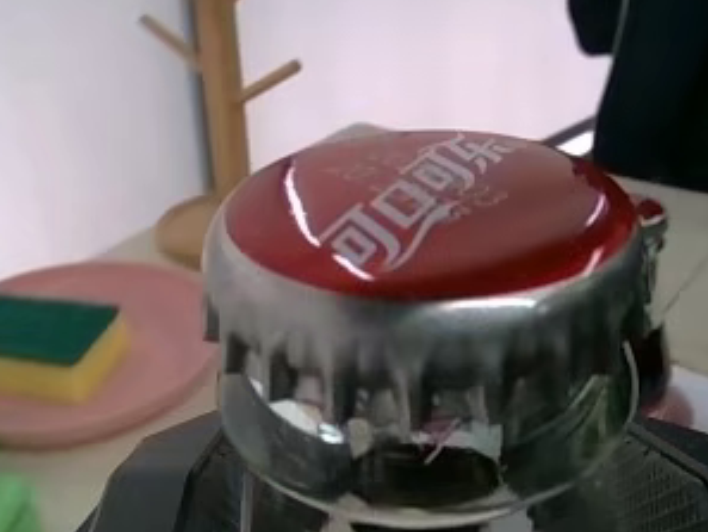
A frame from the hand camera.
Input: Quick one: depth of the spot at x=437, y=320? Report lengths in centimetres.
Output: Its depth is about 6.1 cm.
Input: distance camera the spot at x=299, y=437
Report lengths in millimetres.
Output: About 67 mm from the camera.
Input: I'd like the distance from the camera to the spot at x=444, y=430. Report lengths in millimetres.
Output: I'd estimate 63 mm.
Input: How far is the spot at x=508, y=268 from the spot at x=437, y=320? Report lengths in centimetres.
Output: The distance is about 0.7 cm.
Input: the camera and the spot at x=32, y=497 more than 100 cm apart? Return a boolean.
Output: False
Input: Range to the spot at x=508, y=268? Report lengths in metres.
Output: Its depth is about 0.063 m.
